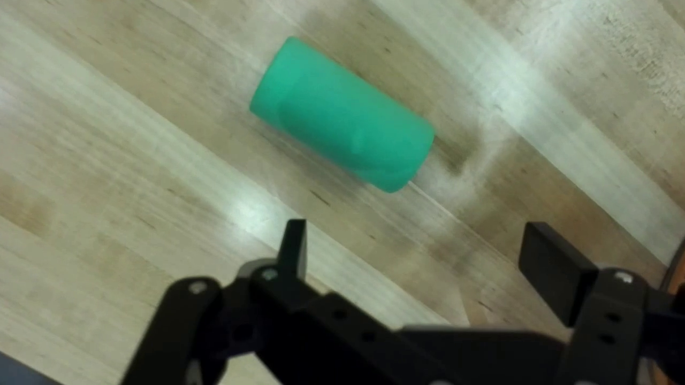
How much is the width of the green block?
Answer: 0.036 m.
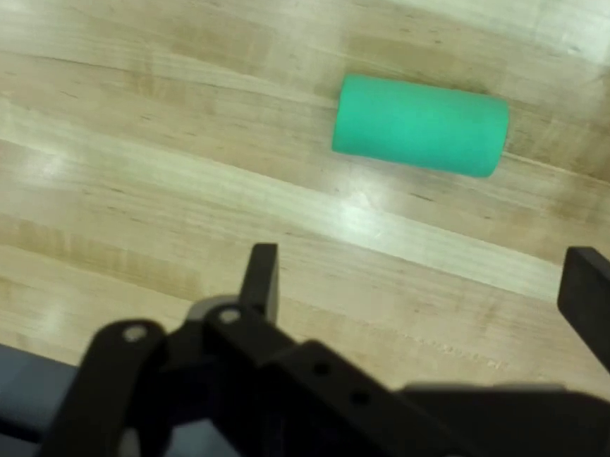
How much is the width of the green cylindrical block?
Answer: 0.036 m.
